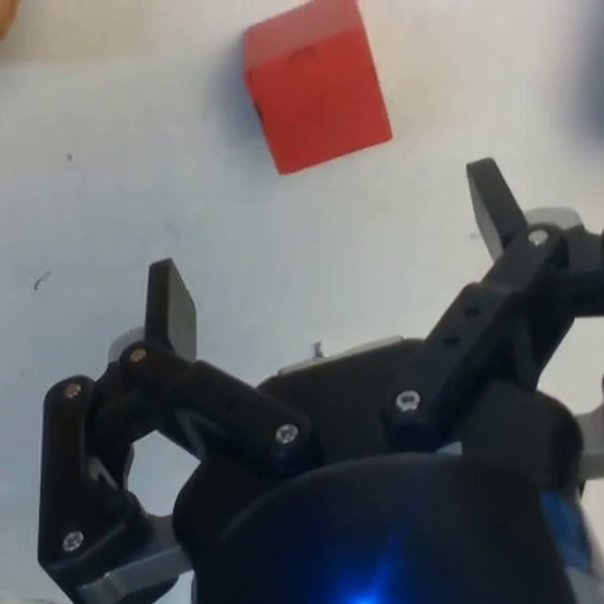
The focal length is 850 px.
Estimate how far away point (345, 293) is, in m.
0.45
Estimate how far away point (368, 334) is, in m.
0.47
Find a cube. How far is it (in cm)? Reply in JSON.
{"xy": [317, 84], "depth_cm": 32.9}
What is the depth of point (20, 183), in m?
0.42
